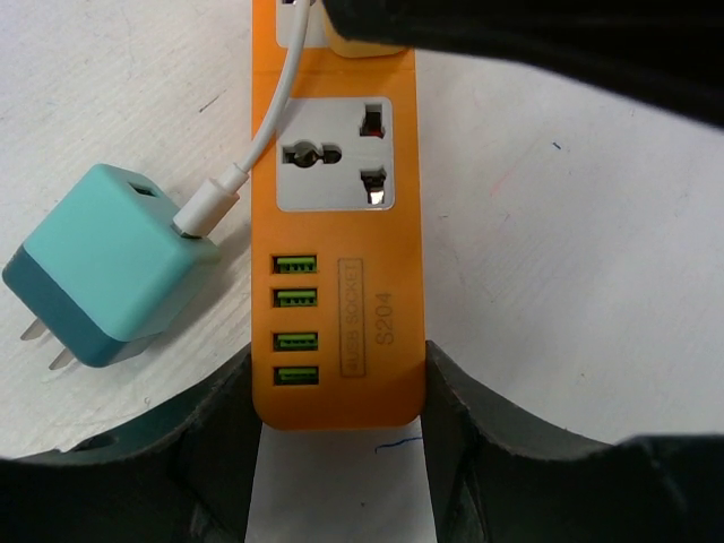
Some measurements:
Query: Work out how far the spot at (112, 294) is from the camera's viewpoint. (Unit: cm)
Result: 11.6
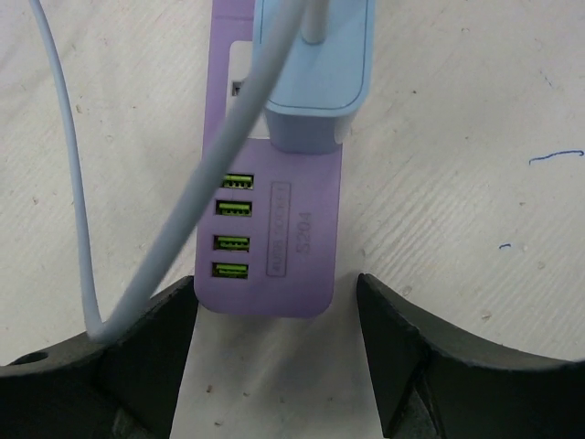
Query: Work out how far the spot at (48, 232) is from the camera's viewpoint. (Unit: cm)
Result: 15.4
